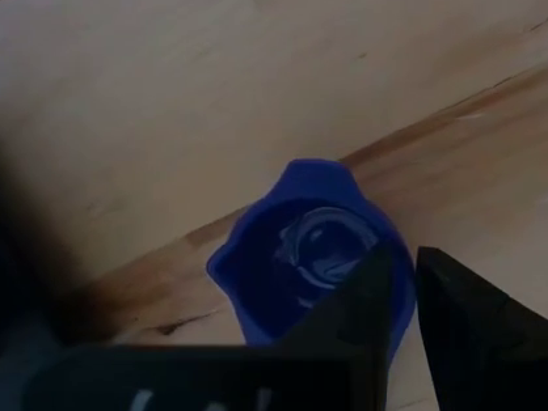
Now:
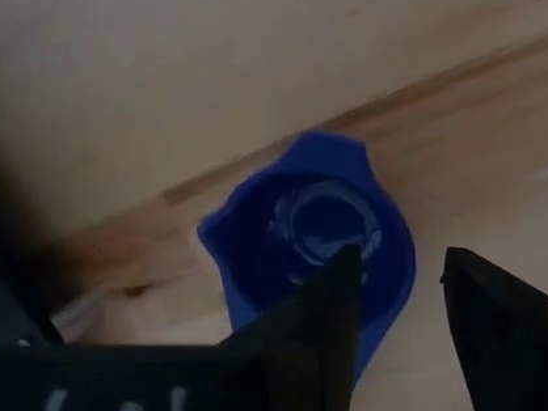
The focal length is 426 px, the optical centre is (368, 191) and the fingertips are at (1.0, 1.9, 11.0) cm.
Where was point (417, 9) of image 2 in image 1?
[422, 48]
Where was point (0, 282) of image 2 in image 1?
[42, 326]
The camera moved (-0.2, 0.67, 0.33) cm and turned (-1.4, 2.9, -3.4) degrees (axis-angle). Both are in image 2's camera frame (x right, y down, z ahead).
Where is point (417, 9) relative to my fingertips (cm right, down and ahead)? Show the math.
Match in image 1: (422, 48)
Lens distortion: small
Without the rotation = (422, 48) rotated by (1.4, -2.9, 3.4) degrees = (409, 40)
Shift in y = 40 - 9 = 31 px
Pixels from centre = 40 - 191 = -151 px
Depth = (focal length · move down - pixels from centre · move ahead) / shift = (426 · 0.67 - (-151) · 0.33) / 31 = (285.42 - (-49.83)) / 31 = 335.25 / 31 = 10.8 cm
Right of the camera = (x - centre x) · depth / focal length = (417 - 368) · 10.8 / 426 = 1.2 cm
Down from the camera = (y - centre y) · depth / focal length = (9 - 191) · 10.8 / 426 = -4.6 cm
Offset = (right, down, depth) - fingertips = (1.2, -4.6, 10.8) - (1.0, 1.9, 11.0) = (0.2, -6.5, -0.2) cm
Between the fingers? no
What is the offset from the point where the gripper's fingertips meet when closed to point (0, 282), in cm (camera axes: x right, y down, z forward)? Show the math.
Match in image 1: (42, 326)
Lens distortion: small
Without the rotation = (42, 326) rotated by (1.4, -2.9, 3.4) degrees = (1, 299)
Shift in y = 299 - 282 = 17 px
Pixels from centre = 299 - 191 = 108 px
Depth = (focal length · move down - pixels from centre · move ahead) / shift = (426 · 0.67 - 108 · 0.33) / 17 = (285.42 - 35.64) / 17 = 249.78 / 17 = 14.7 cm
Right of the camera ≈ -12.9 cm
Down from the camera ≈ 3.2 cm
Offset = (right, down, depth) - fingertips = (-12.9, 3.2, 14.7) - (1.0, 1.9, 11.0) = (-13.9, 1.3, 3.7) cm
Between the fingers? no
